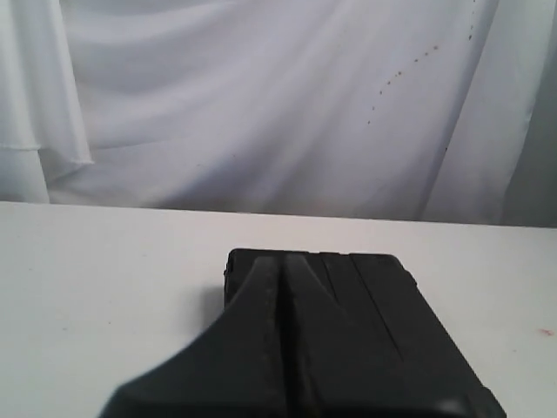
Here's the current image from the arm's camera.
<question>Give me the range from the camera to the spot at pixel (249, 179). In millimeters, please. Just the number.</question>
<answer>914</answer>
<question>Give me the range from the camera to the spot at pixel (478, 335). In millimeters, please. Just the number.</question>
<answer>501</answer>
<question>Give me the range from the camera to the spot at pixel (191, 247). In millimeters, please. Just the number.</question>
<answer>626</answer>
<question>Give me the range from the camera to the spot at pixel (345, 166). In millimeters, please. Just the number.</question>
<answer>943</answer>
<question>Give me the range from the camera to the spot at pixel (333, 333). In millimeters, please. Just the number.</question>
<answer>76</answer>
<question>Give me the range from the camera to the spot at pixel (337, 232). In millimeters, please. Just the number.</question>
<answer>709</answer>
